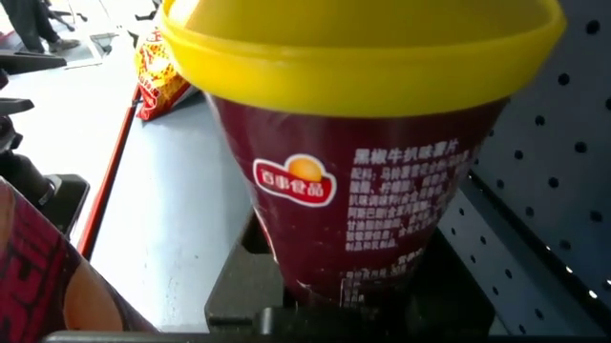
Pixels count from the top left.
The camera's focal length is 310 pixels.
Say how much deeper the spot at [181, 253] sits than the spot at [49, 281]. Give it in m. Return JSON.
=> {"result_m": 0.119}
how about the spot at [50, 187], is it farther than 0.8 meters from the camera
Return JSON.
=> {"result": false}
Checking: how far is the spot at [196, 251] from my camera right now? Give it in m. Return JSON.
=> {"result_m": 0.247}
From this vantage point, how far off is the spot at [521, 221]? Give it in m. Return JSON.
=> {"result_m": 0.180}
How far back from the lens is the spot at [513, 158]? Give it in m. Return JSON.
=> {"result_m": 0.176}
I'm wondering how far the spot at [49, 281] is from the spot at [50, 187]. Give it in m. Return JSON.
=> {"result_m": 0.447}
